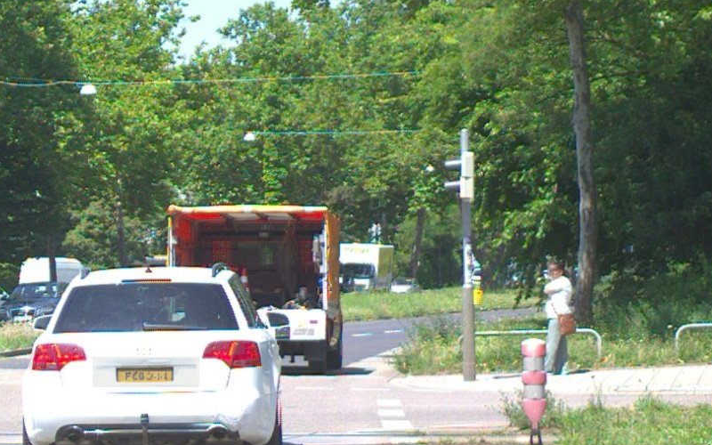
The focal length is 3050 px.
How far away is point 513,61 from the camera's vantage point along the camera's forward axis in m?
60.5

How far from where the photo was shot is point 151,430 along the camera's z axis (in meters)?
19.5

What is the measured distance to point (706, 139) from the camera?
5796 cm

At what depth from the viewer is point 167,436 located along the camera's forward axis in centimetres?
1952

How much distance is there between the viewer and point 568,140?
61423 mm

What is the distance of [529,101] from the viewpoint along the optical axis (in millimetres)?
60444

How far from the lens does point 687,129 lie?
189 feet

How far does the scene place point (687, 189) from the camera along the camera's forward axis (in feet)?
188

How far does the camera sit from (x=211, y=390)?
19.6 meters
